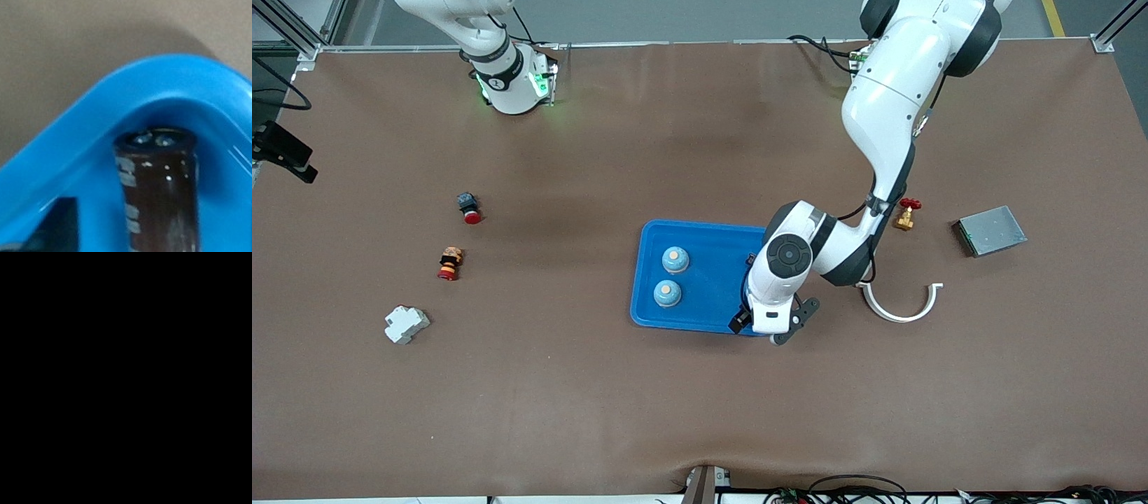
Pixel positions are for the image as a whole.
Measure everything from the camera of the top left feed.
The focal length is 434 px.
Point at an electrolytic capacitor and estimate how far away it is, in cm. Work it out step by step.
Pixel: (162, 227)
Endpoints: (126, 224), (197, 220)
Size in pixels = sqrt((197 - 126)**2 + (224 - 220)**2) = 71 px
Physical size ~ 2.4 cm
Distance = focal length * physical size / size in pixels = 434 * 2.4 / 71 = 14.7 cm
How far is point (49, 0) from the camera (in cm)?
15.6
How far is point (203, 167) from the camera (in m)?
0.169
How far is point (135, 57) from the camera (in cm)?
16.1
